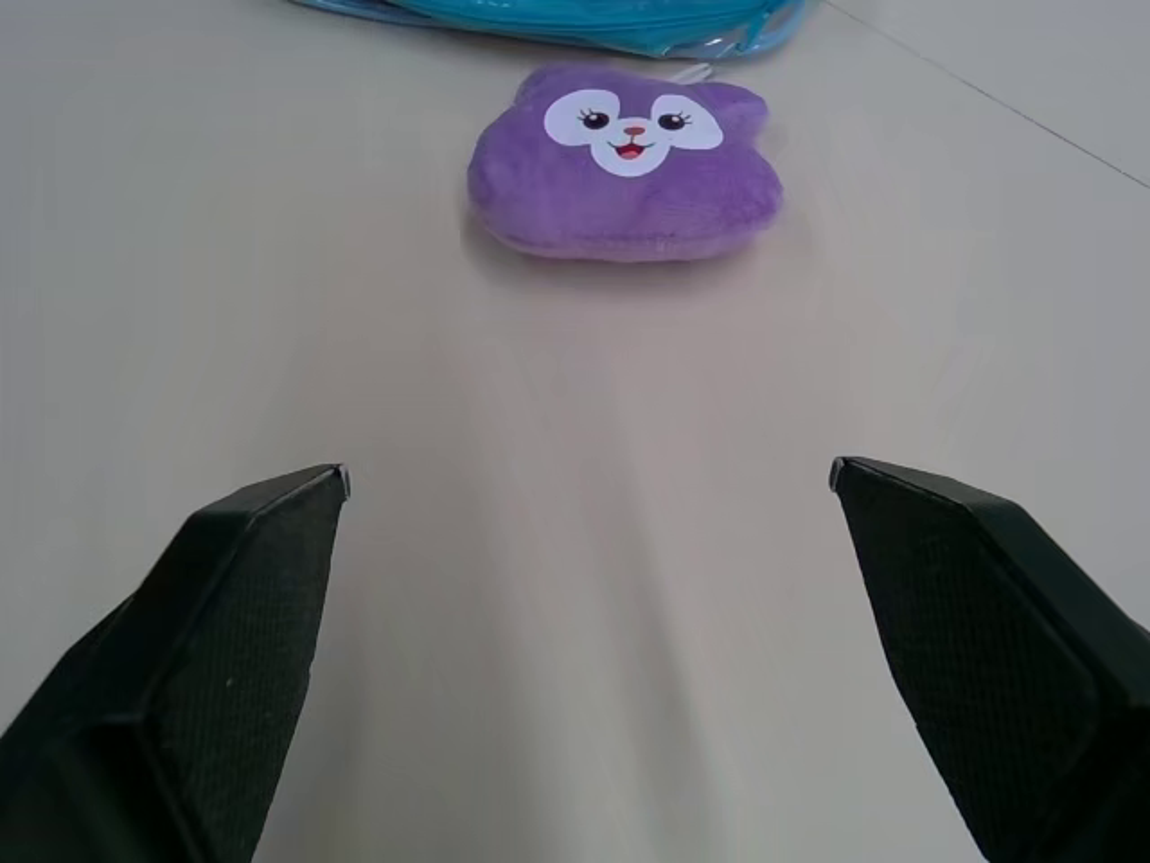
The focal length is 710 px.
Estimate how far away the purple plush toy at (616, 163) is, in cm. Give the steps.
Actual size ≈ 9.6 cm
Edges: (476, 155), (775, 174)
Size in pixels = √((775 - 476)² + (174 - 155)²) = 300 px
Distance from the camera = focal length · actual size / size in pixels = 710 · 9.6 / 300 = 22.7 cm
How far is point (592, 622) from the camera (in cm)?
18.5
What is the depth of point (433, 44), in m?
0.31
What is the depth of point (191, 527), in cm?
7.2
